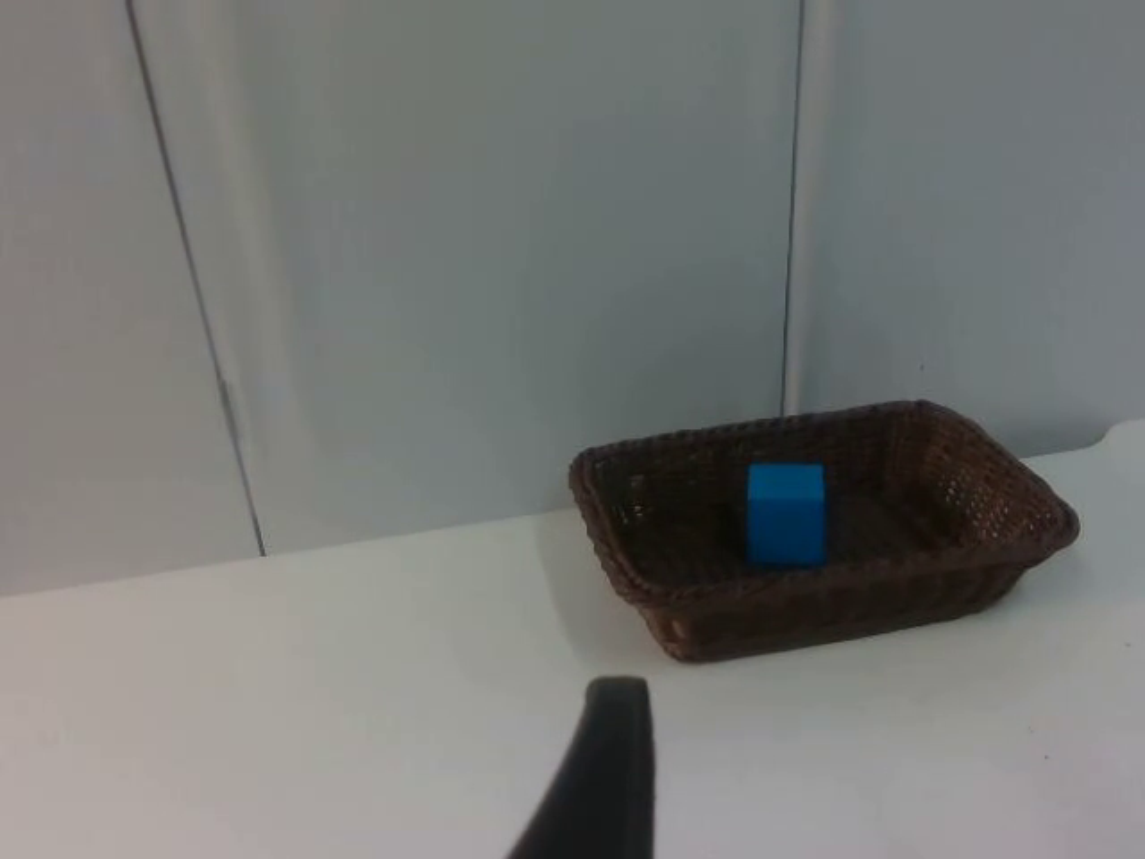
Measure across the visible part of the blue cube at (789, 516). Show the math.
True span ~ 5.0 cm
Endpoints: (746, 516), (825, 516)
Span in the image = 825 - 746 = 79 px
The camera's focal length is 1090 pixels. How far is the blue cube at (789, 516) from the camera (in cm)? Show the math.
Distance from the camera = focal length * true span / span in the image = 1090 * 5.0 / 79 = 69.0 cm
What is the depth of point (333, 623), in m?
0.728
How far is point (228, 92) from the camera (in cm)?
63.6
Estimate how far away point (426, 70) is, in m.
0.655
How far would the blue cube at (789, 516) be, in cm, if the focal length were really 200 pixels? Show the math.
Distance from the camera = focal length * true span / span in the image = 200 * 5.0 / 79 = 12.7 cm
